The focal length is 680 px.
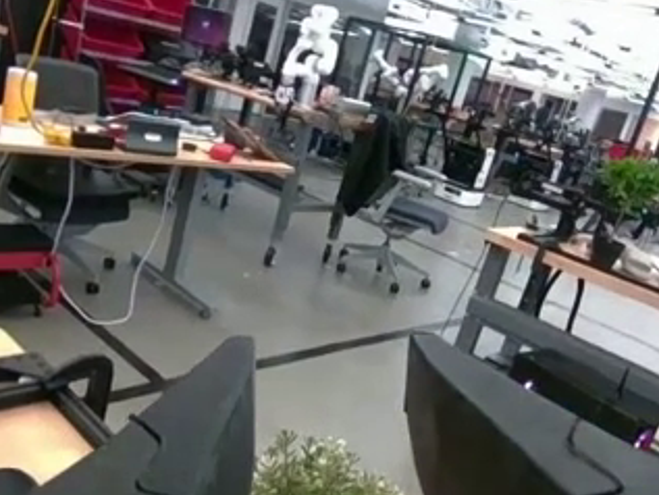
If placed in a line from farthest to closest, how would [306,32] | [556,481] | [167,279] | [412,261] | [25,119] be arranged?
[412,261] > [306,32] > [167,279] > [25,119] > [556,481]

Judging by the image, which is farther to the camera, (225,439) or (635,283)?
(635,283)

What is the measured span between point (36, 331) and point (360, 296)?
204.5cm

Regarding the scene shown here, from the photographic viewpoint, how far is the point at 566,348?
2.621 metres

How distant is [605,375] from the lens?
8.040 feet

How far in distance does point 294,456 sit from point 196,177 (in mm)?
2843

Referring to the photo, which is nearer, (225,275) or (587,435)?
(587,435)

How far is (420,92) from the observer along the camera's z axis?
531.8 centimetres

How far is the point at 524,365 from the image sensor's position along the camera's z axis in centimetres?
257.8

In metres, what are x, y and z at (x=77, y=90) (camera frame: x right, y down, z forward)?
(-1.178, -0.732, 3.035)

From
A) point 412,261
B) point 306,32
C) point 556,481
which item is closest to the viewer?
point 556,481

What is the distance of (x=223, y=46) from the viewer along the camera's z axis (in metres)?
5.053

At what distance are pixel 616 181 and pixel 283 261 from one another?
2.187 meters

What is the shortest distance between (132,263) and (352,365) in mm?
1271

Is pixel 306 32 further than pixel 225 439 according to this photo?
Yes

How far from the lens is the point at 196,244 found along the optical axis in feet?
13.624

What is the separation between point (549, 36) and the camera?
5.040m

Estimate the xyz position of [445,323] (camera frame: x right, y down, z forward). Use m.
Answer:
(0.679, 0.454, 4.105)

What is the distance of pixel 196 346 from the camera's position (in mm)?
2895

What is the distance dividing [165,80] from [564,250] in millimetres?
3166

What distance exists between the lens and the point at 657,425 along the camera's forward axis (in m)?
2.333

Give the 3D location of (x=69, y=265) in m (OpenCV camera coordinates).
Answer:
(-1.284, 0.088, 3.203)
